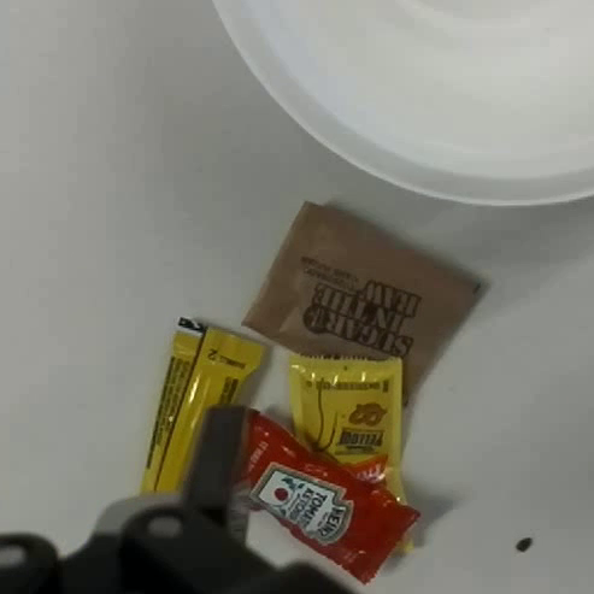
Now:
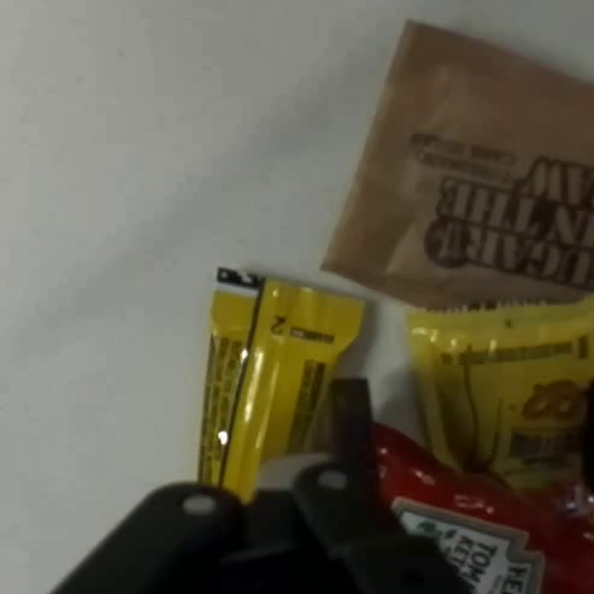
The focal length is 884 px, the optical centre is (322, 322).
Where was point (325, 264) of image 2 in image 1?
[245, 322]
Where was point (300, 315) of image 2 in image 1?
[226, 349]
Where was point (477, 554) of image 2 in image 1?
[315, 499]
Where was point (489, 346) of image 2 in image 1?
[333, 379]
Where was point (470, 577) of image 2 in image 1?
[309, 515]
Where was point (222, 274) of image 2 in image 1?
[182, 321]
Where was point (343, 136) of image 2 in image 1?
[264, 253]
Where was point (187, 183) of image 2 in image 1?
[169, 267]
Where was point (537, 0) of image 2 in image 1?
[378, 197]
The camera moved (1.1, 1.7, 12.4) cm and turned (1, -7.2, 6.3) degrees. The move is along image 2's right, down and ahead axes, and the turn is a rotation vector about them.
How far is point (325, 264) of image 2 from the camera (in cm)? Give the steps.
In image 1: (245, 322)
Lens distortion: small
Without the rotation = (245, 322) rotated by (-1, 7.2, -6.3) degrees = (357, 340)
Shift in y = 340 - 264 = 76 px
Pixels from centre = 340 - 322 = 18 px
Depth = (focal length * move down - pixels from centre * move ahead) / shift = (884 * 1.7 - 18 * 12.4) / 76 = (1502.8 - 223.2) / 76 = 1279.6 / 76 = 16.8 cm
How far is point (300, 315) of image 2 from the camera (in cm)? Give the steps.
In image 1: (226, 349)
Lens distortion: small
Without the rotation = (226, 349) rotated by (-1, 7.2, -6.3) degrees = (342, 368)
Shift in y = 368 - 315 = 53 px
Pixels from centre = 368 - 322 = 46 px
Depth = (focal length * move down - pixels from centre * move ahead) / shift = (884 * 1.7 - 46 * 12.4) / 53 = (1502.8 - 570.4) / 53 = 932.4 / 53 = 17.6 cm
